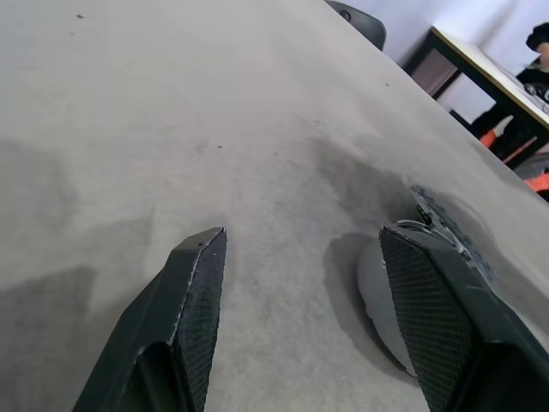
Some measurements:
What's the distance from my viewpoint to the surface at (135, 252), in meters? 0.125 m
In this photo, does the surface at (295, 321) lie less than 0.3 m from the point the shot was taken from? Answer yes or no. yes
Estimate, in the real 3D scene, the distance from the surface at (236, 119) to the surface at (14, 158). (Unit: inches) 4.9 in
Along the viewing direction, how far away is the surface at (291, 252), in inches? 6.5 in
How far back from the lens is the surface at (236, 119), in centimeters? 22.0 cm
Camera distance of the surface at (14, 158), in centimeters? 12.6 cm
